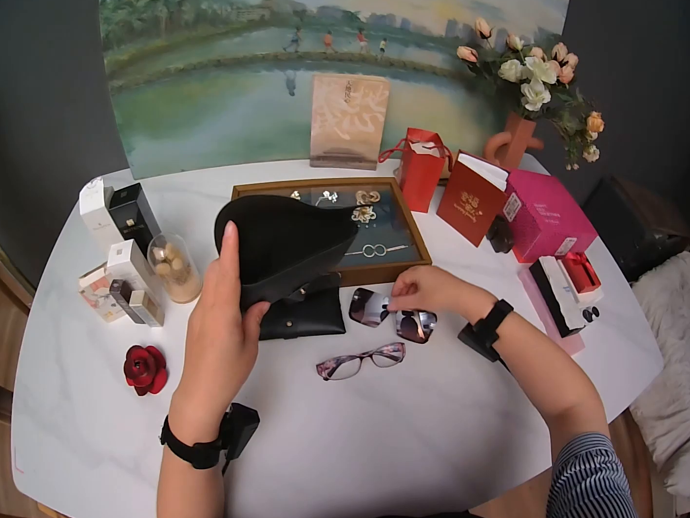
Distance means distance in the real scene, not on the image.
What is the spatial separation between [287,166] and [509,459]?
2.438 ft

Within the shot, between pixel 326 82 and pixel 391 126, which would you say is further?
pixel 391 126

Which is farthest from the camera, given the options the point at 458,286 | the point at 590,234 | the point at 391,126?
the point at 391,126

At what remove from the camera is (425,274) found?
1.360ft

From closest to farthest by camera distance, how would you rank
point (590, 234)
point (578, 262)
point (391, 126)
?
point (578, 262), point (590, 234), point (391, 126)

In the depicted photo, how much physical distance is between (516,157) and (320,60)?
21.09 inches

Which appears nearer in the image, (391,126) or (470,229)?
(470,229)

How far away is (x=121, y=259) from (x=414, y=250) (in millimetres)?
489

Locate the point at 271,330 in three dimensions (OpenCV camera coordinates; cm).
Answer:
(-10.8, 10.3, 42.0)

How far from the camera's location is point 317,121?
2.070 feet

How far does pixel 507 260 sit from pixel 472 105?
415 mm

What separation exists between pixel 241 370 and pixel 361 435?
0.211 metres

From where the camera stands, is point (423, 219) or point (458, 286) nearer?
point (458, 286)

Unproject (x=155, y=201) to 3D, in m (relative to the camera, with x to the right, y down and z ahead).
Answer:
(-0.456, -0.143, 0.614)

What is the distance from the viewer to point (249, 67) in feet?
1.774

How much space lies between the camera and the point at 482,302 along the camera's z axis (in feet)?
1.144

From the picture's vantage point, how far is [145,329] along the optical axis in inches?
16.14

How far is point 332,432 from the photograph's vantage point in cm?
34.8

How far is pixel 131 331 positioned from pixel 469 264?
0.636m

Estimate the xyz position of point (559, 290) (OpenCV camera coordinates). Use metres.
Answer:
(0.414, 0.055, 0.470)

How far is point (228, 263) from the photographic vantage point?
22.3 centimetres

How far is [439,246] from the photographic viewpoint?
1.929ft

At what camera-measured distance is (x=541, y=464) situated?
1.013 ft
